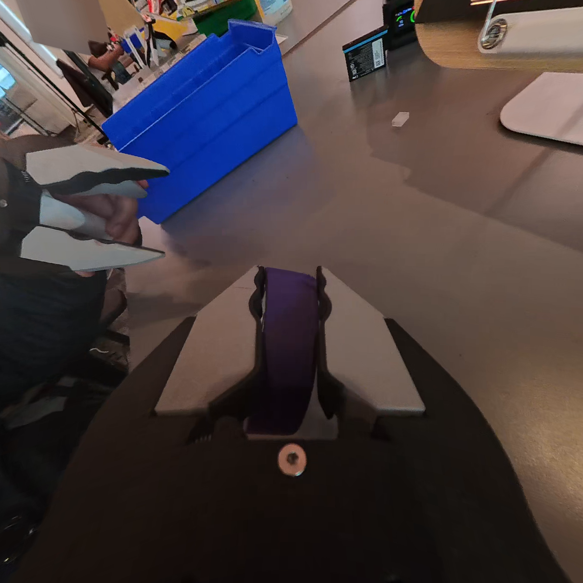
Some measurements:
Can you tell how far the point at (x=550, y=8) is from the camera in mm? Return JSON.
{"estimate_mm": 122}
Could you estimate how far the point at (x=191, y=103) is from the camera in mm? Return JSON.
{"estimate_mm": 286}
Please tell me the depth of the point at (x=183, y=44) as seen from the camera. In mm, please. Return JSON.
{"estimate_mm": 1085}
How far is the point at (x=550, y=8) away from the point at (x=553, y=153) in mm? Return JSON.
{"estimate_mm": 101}
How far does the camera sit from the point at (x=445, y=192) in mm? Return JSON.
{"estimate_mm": 206}
